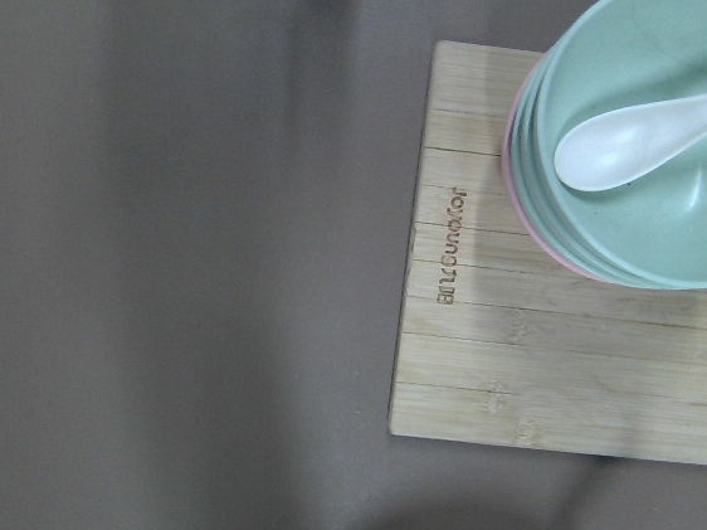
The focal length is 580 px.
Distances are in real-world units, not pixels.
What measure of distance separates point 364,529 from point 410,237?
190 mm

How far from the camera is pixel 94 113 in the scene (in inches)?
14.06

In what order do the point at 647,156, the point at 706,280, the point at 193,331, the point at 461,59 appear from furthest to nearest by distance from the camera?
the point at 193,331 > the point at 461,59 > the point at 647,156 > the point at 706,280

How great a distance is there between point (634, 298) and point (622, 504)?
0.14m

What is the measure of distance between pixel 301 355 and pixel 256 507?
0.10 meters

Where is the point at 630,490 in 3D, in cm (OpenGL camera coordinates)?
(18.0, -14.6, -37.3)

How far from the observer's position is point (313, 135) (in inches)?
14.15

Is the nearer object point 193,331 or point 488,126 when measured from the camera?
point 488,126

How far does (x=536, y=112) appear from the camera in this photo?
243 mm

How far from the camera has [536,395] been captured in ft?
1.16

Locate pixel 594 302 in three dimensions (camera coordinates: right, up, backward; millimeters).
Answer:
(146, -23, -351)

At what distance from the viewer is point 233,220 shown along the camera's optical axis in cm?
36.2

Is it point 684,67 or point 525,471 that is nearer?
point 684,67

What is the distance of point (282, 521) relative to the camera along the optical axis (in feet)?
1.22

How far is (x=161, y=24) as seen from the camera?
0.35m

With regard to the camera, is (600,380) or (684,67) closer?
(684,67)

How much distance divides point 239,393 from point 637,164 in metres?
0.26

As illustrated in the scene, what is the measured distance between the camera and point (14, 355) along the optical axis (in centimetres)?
36.6

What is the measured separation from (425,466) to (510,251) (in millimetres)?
147

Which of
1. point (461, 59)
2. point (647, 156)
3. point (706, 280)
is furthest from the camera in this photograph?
point (461, 59)

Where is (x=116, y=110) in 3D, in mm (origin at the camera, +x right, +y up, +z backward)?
(-144, 94, -357)

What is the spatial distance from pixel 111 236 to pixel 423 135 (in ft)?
0.66

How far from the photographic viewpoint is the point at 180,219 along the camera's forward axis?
14.23 inches
